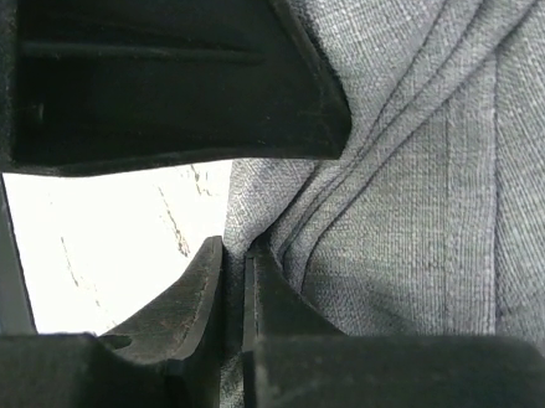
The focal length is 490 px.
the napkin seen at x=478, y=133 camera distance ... 11 cm.
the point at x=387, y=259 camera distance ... 13 cm.
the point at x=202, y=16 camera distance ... 9 cm.
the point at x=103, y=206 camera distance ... 23 cm.
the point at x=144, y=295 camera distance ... 22 cm.
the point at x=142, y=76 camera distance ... 9 cm.
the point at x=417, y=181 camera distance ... 12 cm.
